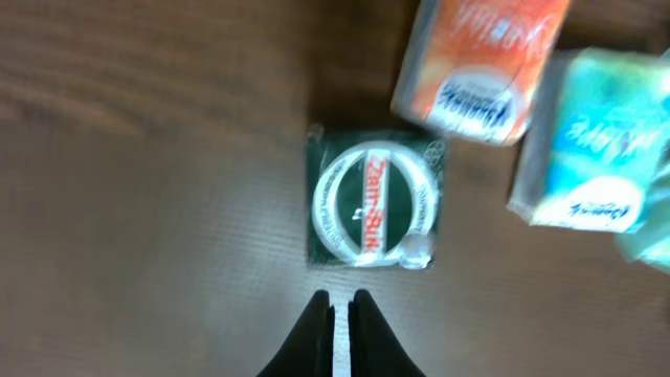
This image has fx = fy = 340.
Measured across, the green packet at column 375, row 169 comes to 6.0 centimeters.
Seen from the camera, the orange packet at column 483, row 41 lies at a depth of 13.2 centimeters.
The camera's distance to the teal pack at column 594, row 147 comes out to 13.8 centimeters.
